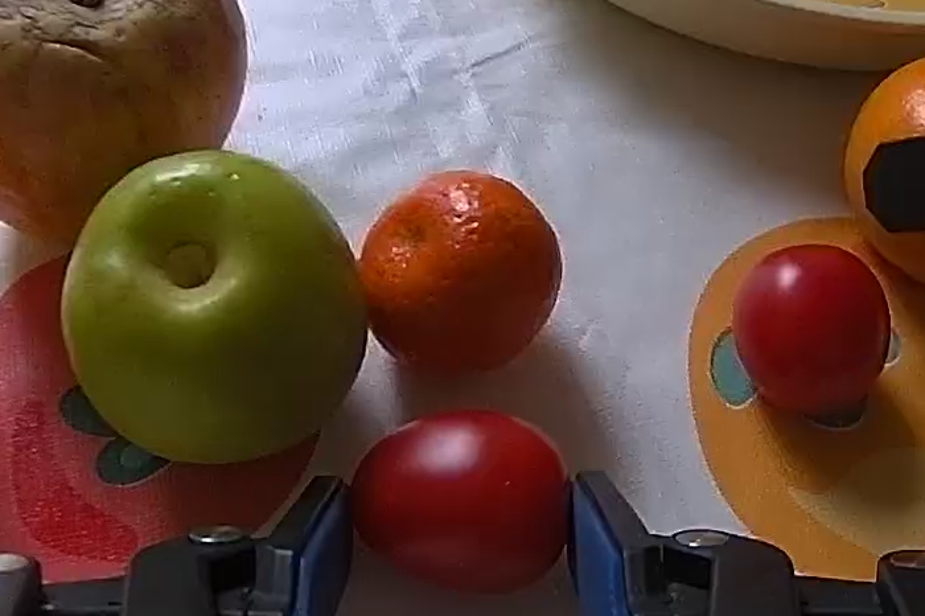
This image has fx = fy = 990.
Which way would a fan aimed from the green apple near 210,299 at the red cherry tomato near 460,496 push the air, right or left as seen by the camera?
Right
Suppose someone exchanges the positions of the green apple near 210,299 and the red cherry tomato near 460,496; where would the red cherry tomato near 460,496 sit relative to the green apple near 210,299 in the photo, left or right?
Left
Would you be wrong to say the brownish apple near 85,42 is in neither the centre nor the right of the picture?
No
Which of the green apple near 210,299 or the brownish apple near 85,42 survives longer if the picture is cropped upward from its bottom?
The brownish apple
